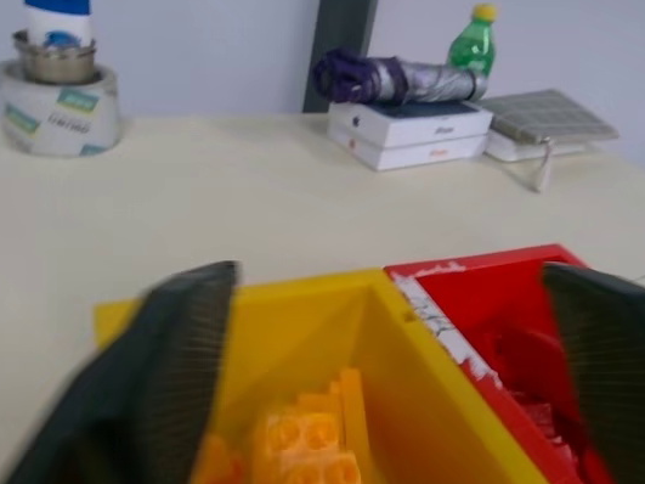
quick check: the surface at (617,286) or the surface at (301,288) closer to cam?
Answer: The surface at (617,286).
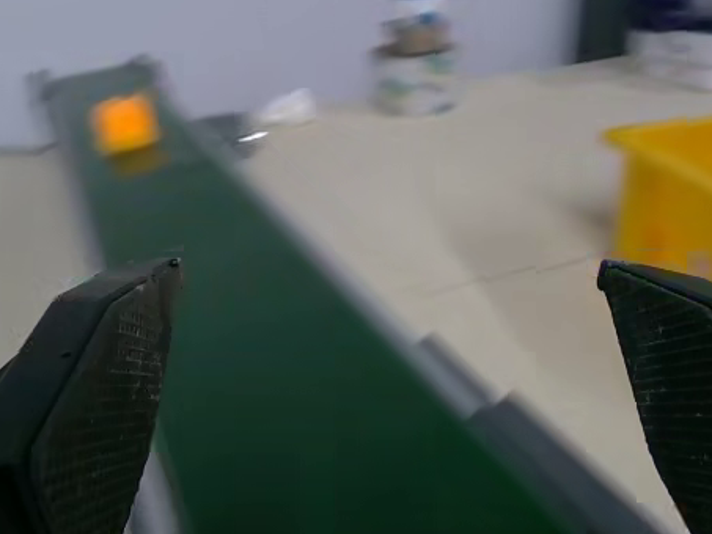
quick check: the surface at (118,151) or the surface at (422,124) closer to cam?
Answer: The surface at (118,151).
